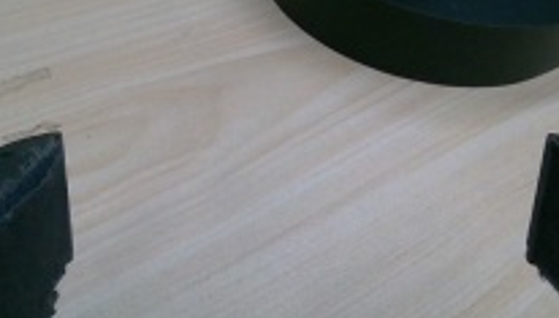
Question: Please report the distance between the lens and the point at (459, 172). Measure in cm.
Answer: roughly 21.2 cm

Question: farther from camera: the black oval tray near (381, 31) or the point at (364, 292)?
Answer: the black oval tray near (381, 31)

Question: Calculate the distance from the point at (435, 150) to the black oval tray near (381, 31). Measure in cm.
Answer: roughly 5.1 cm

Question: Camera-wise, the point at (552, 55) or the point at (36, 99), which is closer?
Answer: the point at (36, 99)

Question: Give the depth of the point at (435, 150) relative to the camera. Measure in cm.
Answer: roughly 21.8 cm

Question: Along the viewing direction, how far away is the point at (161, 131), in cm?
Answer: roughly 20.6 cm

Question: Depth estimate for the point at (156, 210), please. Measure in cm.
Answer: roughly 18.6 cm

